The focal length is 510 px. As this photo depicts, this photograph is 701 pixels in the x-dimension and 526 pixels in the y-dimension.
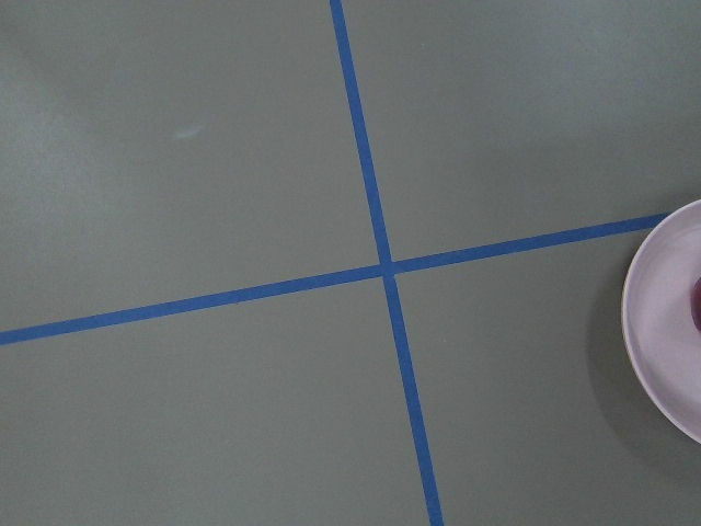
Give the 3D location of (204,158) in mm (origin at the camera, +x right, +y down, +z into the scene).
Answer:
(-122, -89, 424)

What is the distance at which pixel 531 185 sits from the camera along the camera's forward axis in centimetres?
42.1

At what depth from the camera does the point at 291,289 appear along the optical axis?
1.341 ft

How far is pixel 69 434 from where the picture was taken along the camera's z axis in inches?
15.47

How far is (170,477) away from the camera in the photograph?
388 millimetres

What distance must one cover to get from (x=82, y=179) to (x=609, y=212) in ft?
1.431

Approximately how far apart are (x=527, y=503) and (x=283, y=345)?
0.222 meters

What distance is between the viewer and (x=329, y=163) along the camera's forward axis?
1.389 feet

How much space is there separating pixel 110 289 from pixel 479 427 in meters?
0.312

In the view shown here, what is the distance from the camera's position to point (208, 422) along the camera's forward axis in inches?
15.51

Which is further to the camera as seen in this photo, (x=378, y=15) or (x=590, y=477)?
(x=378, y=15)

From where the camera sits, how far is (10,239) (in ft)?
1.361

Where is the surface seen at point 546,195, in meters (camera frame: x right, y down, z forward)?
(0.161, -0.057, 0.419)

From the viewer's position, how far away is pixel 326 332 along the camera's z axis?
0.404 m

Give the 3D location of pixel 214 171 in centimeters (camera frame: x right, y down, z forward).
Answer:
(-11.3, -7.8, 42.2)

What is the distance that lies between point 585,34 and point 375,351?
1.075 feet

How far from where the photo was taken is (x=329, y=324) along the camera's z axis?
405 mm

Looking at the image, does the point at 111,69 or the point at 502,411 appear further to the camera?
the point at 111,69

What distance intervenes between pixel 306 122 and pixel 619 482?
0.378 m

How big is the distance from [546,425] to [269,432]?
0.214 meters
